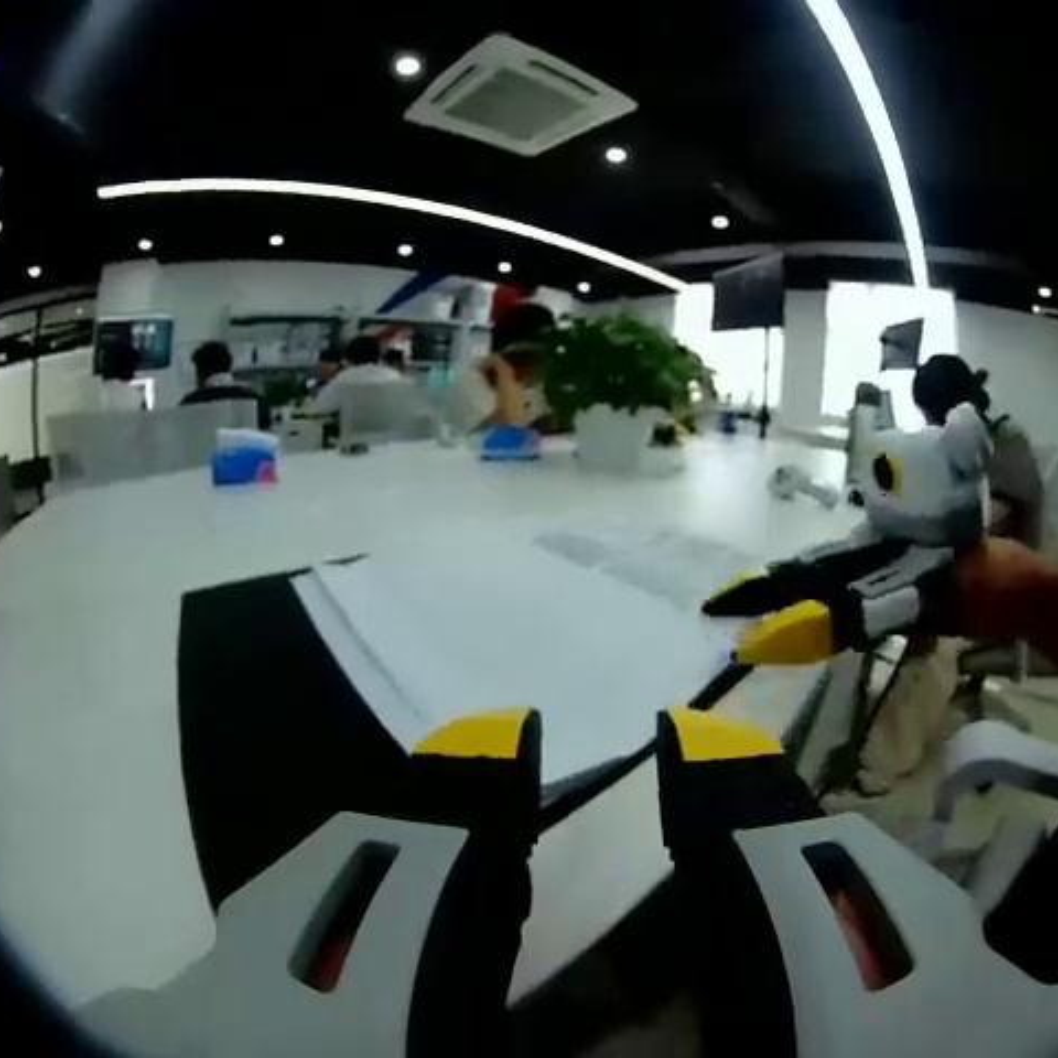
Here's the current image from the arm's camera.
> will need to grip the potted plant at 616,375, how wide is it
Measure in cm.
Approx. 27.1 cm.
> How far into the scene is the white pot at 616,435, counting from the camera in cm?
Approx. 88.5 cm.
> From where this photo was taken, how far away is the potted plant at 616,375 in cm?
Approx. 80.3 cm.
